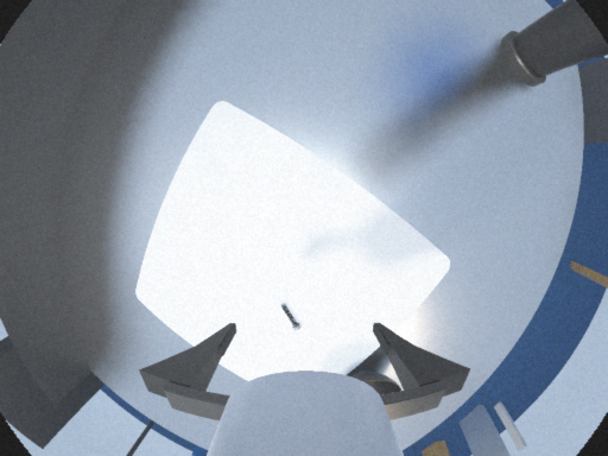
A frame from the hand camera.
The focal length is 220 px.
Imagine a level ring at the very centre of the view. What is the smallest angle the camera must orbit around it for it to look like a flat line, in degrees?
78
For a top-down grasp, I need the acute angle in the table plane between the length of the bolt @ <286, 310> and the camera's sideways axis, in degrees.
63
